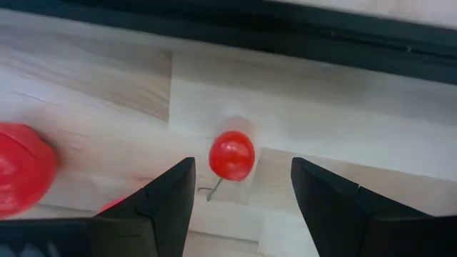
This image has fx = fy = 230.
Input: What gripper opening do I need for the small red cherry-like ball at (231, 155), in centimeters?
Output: 2.4
